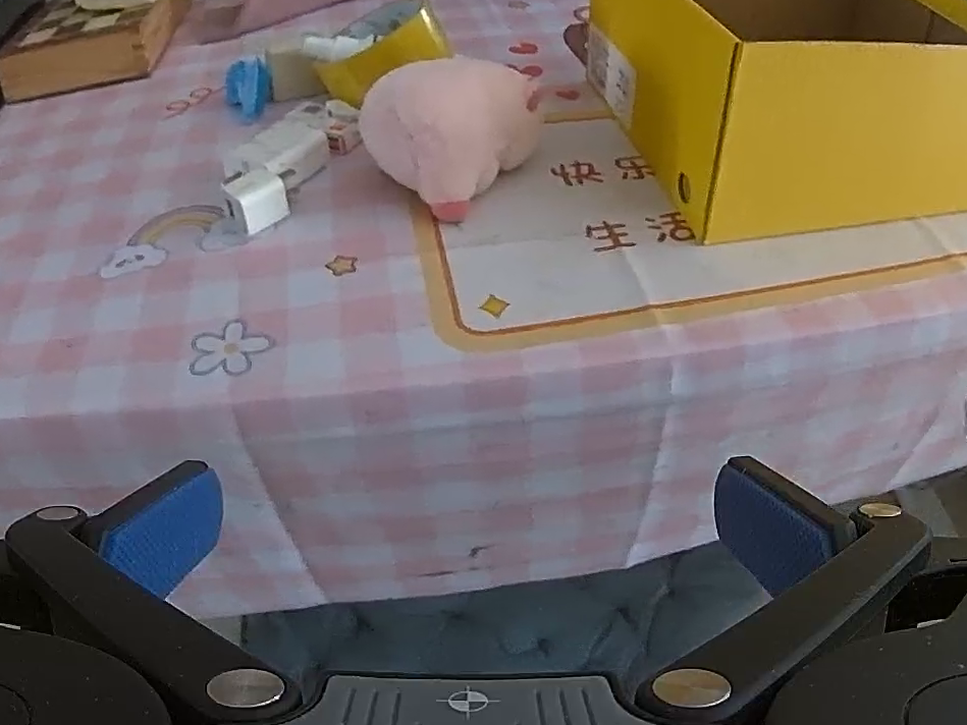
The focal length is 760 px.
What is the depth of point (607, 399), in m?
0.343
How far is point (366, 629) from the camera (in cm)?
90.0
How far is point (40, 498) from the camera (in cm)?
34.1
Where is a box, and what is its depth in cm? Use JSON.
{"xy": [788, 82], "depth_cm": 33.6}
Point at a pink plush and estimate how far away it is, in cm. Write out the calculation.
Pixel: (448, 123)
Edge pixels: (392, 177), (507, 66)
Span in pixels = √((507 - 392)² + (177 - 66)²) = 160 px
Physical span ≈ 9.0 cm
Depth = focal length · physical span / span in pixels = 760 · 9.0 / 160 = 42.8 cm
